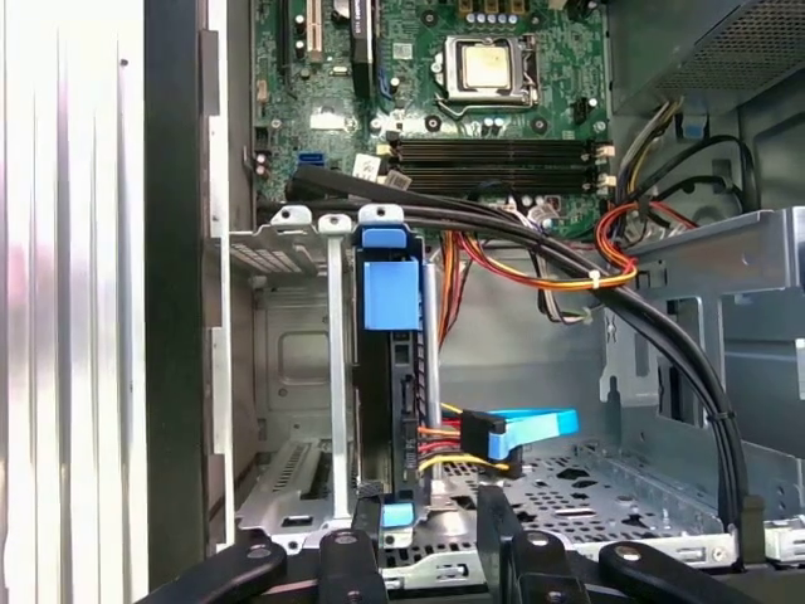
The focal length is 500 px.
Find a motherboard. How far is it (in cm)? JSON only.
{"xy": [445, 97], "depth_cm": 34.0}
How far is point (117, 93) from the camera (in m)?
0.342
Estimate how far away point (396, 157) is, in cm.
32.7
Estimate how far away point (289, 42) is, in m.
0.331
